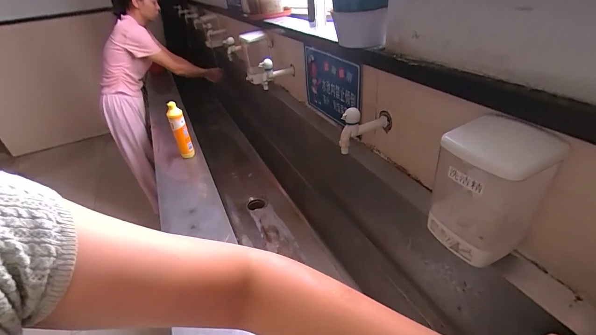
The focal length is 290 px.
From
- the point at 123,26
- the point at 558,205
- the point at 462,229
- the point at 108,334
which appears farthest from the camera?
the point at 123,26

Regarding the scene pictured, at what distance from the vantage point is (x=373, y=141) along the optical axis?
0.732 metres

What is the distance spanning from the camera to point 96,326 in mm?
230

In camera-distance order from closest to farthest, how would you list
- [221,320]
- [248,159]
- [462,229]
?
[221,320]
[462,229]
[248,159]

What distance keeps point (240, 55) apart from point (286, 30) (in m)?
0.488

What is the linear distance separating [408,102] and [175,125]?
902 millimetres

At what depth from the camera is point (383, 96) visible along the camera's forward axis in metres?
0.626

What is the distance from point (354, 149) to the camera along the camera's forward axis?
79.9cm

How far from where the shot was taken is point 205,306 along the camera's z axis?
0.836 feet

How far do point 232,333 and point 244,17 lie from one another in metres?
1.232

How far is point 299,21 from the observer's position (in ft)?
3.462

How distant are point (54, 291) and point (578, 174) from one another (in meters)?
0.524

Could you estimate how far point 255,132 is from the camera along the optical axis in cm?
166.4

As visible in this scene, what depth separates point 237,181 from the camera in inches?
59.74

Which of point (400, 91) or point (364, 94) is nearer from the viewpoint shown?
point (400, 91)

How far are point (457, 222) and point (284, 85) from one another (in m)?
0.814

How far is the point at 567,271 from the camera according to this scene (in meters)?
0.401

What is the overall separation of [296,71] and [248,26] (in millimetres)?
457

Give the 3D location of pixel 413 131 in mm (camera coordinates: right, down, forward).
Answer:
(231, -73, 583)

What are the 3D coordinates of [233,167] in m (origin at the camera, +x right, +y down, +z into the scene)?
(-0.406, -0.001, 1.838)

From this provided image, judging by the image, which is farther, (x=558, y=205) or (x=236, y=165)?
(x=236, y=165)

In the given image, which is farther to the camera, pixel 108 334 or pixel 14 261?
pixel 108 334

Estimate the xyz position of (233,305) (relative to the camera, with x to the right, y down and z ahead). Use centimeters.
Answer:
(-5.9, 12.7, 26.5)
